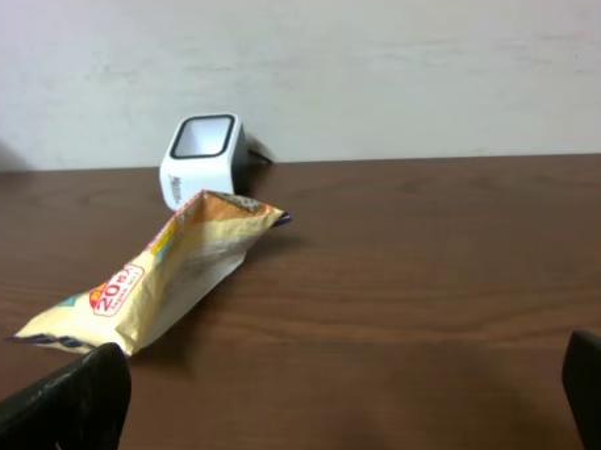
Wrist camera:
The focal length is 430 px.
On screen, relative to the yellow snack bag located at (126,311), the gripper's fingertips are lower.
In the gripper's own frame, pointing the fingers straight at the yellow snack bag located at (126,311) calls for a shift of 0.139 m left and 0.097 m down.
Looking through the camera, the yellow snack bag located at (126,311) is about 0.278 m away.
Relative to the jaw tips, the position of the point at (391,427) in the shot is lower.
